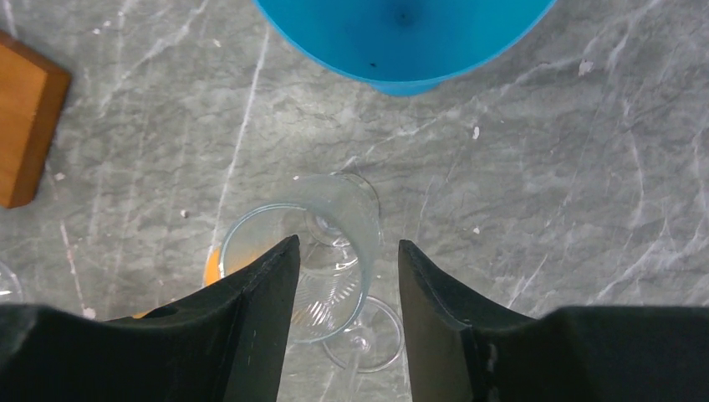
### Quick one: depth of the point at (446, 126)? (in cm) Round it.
24 cm

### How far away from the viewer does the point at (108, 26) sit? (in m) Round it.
0.26 m

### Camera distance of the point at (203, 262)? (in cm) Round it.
29 cm

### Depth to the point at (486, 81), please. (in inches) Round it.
9 in

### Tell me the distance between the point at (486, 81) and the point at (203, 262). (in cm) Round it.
25 cm

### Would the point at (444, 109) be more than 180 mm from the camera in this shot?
yes

